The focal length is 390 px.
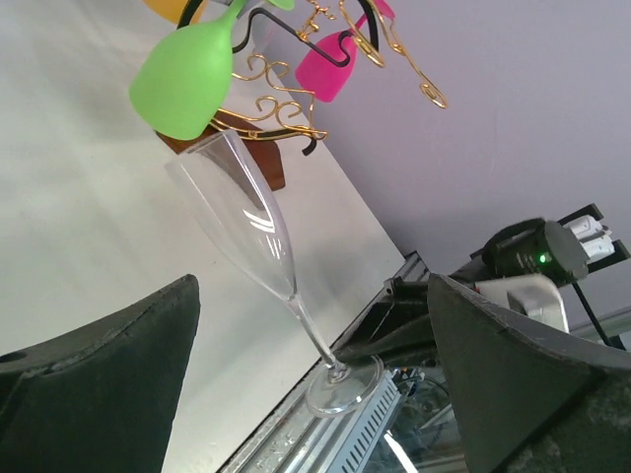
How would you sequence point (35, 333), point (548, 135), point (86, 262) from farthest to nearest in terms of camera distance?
point (548, 135)
point (86, 262)
point (35, 333)

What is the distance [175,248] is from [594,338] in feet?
2.60

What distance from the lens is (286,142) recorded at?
0.74 metres

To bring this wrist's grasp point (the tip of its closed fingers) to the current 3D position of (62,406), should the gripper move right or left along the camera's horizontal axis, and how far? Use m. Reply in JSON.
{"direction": "left", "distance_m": 0.044}

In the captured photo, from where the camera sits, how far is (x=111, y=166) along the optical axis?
437 millimetres

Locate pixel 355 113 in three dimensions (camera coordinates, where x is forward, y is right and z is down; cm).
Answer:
(85.1, 8.2, -27.4)

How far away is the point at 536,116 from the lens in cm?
67.8

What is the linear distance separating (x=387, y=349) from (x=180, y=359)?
213mm

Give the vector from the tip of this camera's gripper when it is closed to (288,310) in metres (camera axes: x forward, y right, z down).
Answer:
(0.363, -0.038, 0.080)

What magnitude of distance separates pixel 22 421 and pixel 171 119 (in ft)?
1.17

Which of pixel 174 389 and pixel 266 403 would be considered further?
pixel 266 403

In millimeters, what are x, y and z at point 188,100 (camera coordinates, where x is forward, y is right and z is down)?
(361, -122, -130)

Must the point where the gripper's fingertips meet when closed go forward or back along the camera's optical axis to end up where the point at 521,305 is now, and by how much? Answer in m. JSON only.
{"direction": "forward", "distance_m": 0.120}

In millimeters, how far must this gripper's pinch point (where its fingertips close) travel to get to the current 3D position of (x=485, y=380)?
70

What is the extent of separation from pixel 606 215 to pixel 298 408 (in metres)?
0.62

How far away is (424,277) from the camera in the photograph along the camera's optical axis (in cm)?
84.7

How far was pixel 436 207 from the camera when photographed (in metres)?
0.82

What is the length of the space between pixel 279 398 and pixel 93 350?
0.39m

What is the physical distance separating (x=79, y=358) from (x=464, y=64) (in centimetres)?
79.8

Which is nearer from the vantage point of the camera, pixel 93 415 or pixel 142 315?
pixel 93 415

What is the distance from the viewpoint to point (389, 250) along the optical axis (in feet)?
2.65

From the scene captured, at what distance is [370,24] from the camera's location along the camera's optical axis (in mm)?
487

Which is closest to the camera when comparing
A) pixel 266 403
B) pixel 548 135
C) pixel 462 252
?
pixel 266 403

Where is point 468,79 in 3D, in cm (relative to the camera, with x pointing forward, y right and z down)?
(71.9, 28.4, -29.8)

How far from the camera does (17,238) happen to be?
331mm

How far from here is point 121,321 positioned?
3.81 inches

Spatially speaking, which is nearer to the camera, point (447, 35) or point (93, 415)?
point (93, 415)
